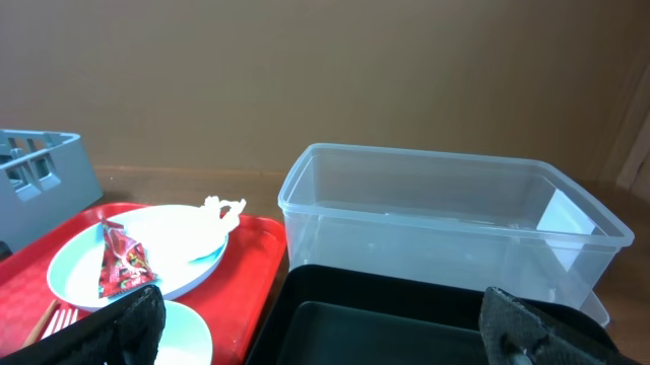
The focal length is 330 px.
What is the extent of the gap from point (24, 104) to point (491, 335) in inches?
31.65

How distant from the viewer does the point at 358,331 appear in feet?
0.995

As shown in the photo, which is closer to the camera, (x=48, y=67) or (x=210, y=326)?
(x=210, y=326)

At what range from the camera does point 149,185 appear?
56.6cm

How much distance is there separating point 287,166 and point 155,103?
0.262 meters

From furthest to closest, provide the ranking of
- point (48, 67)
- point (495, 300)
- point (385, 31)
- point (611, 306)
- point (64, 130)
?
point (64, 130)
point (48, 67)
point (385, 31)
point (611, 306)
point (495, 300)

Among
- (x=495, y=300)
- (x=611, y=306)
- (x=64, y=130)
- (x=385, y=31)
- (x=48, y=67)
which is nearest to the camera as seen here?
(x=495, y=300)

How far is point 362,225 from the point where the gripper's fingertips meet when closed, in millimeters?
205

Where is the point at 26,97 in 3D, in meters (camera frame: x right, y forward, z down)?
(-0.537, 0.595, -0.153)

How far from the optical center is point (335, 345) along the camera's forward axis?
29.0cm

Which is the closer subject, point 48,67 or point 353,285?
point 353,285

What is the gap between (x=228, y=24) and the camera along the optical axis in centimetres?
53.1

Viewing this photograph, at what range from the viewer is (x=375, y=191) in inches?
18.51

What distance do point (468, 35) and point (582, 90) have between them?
21.8cm

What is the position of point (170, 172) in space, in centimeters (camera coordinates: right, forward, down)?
(-28.4, 61.5, -1.6)

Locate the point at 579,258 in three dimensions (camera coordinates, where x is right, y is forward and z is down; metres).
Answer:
(0.223, 0.282, 0.066)

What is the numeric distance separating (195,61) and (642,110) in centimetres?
74.8

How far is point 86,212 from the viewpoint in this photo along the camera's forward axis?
0.451 m

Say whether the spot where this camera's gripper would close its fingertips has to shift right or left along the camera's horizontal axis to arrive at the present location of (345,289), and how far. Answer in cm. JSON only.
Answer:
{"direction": "right", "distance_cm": 2.4}

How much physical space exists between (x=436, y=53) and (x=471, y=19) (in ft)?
0.228

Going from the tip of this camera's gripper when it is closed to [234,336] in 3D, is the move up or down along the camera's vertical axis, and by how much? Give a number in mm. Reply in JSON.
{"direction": "down", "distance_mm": 105}

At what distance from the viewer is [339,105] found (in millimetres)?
579

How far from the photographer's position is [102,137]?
0.621 m

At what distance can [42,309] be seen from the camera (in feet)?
1.042

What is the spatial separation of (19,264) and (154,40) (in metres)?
0.378

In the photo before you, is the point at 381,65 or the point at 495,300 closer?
the point at 495,300

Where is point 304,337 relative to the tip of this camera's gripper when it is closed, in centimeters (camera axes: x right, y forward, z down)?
(-1.6, 20.2, 10.6)
